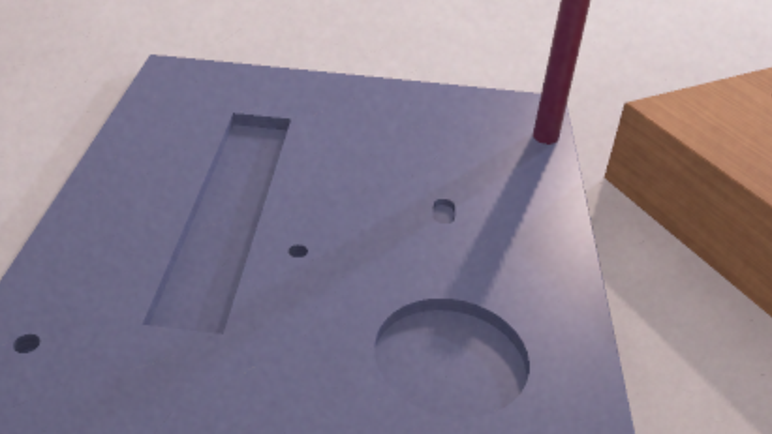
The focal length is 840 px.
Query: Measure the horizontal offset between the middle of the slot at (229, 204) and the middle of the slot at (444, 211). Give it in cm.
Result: 8
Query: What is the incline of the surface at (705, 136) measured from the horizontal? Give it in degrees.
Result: 0
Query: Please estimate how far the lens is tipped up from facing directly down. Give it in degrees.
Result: 51
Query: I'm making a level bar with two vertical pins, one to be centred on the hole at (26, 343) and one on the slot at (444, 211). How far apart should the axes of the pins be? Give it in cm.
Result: 15
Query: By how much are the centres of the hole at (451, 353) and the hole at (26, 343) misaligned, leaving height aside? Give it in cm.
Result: 12
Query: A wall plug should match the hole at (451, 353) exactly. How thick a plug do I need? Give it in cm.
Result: 5
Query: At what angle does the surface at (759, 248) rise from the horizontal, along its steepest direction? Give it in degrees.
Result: 90
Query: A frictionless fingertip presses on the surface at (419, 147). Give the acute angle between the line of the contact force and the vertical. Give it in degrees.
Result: 0
